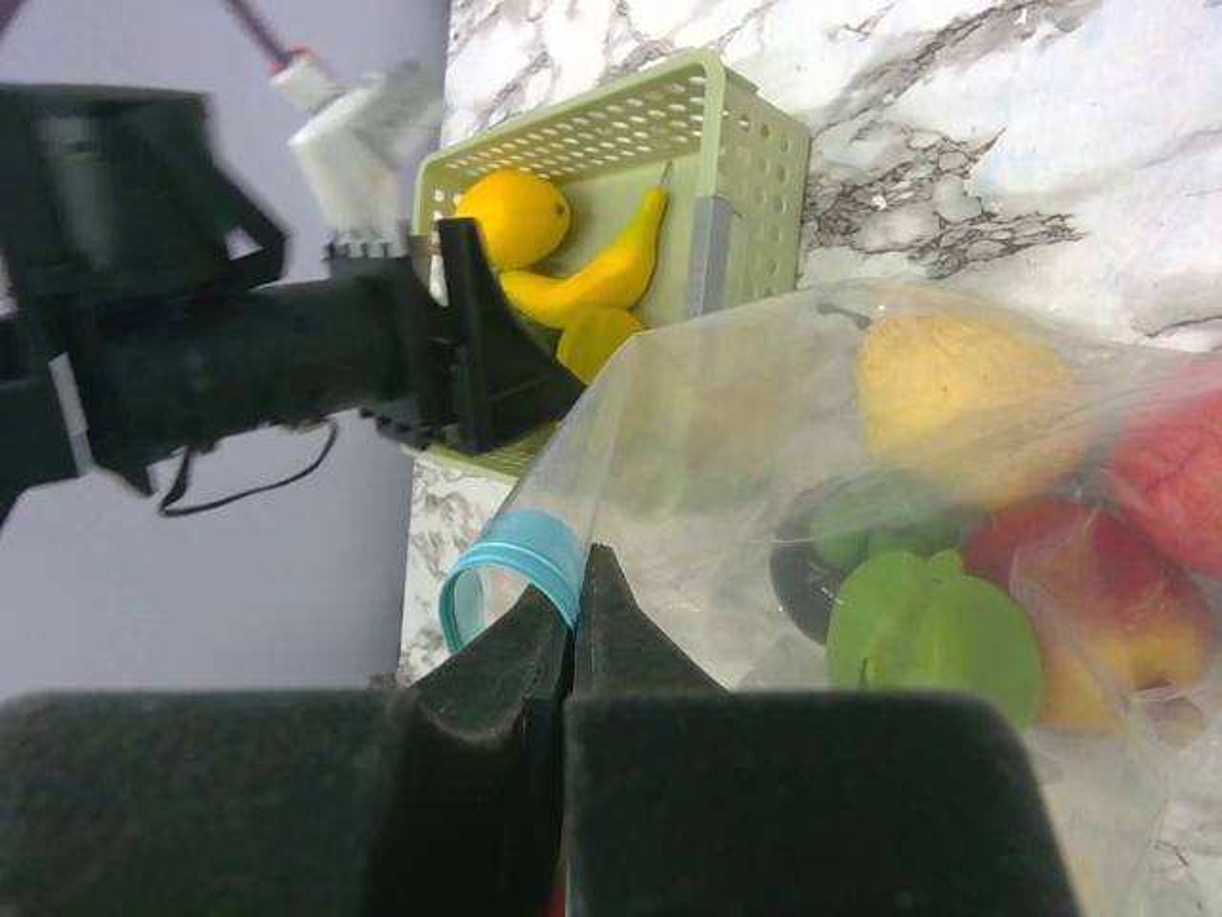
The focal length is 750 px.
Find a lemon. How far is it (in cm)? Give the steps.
Position in the image: (524, 214)
Opposite edges: (488, 176), (545, 254)
Apparent span = √((545 − 488)² + (254 − 176)²) = 97 px
True span ≈ 6.2 cm
Depth = focal length × true span ÷ apparent span = 750 × 6.2 ÷ 97 = 47.9 cm
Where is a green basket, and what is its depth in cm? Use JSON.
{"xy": [684, 113], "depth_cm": 37.7}
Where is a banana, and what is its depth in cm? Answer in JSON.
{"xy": [613, 281], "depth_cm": 44.6}
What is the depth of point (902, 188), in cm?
34.0
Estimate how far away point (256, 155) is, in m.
0.639
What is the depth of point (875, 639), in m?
0.221
